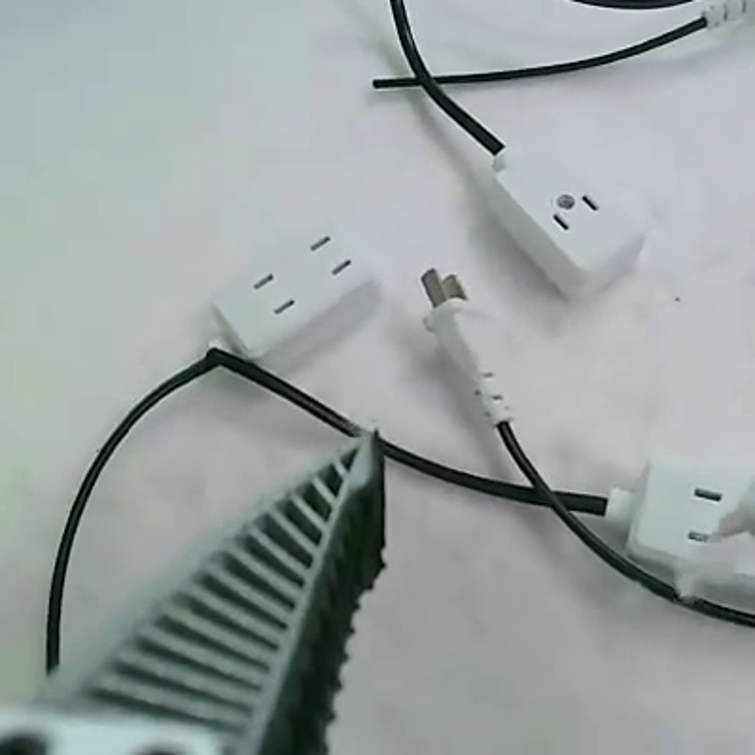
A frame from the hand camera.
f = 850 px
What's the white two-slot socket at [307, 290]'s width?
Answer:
48 mm
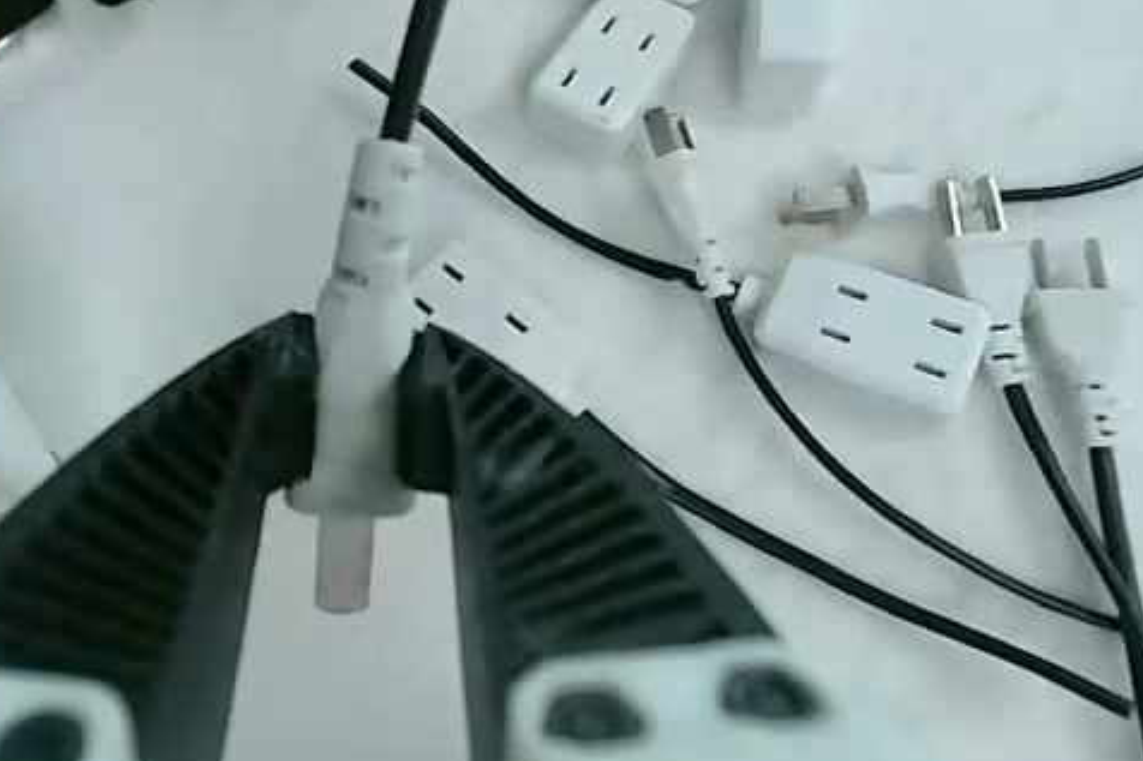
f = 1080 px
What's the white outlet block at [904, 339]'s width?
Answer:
29 mm
